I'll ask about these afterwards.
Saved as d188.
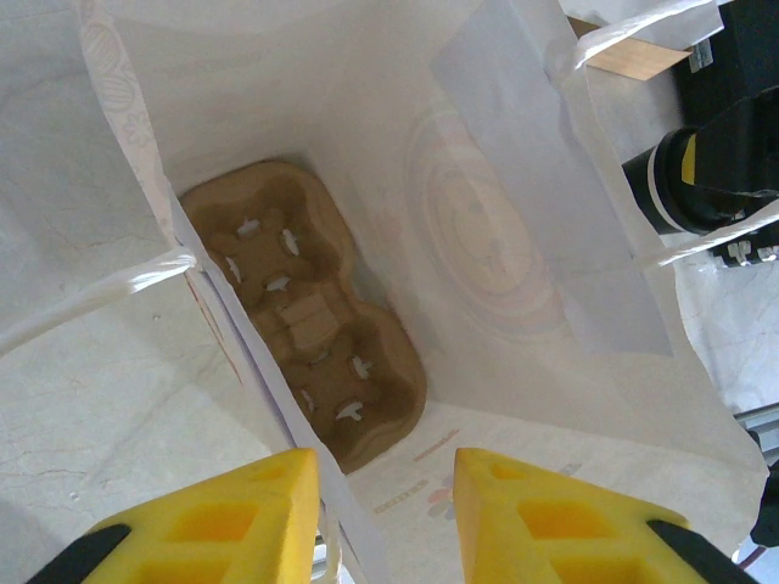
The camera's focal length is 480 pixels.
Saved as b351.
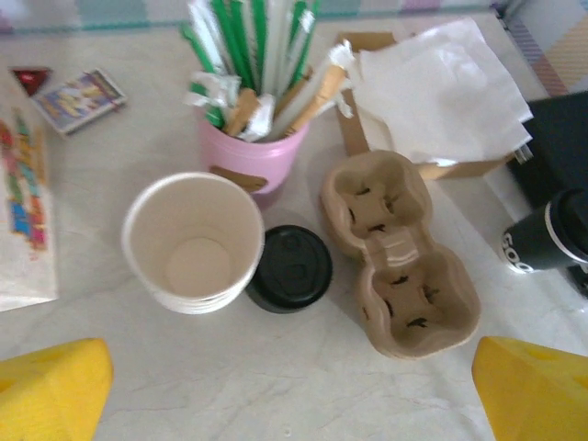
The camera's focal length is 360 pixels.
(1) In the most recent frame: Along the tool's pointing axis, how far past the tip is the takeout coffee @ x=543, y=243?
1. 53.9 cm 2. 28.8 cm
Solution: 2
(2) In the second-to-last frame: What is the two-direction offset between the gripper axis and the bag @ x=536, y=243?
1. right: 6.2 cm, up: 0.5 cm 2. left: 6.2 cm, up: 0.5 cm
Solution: 1
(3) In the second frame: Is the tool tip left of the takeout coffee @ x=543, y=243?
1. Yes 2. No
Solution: 1
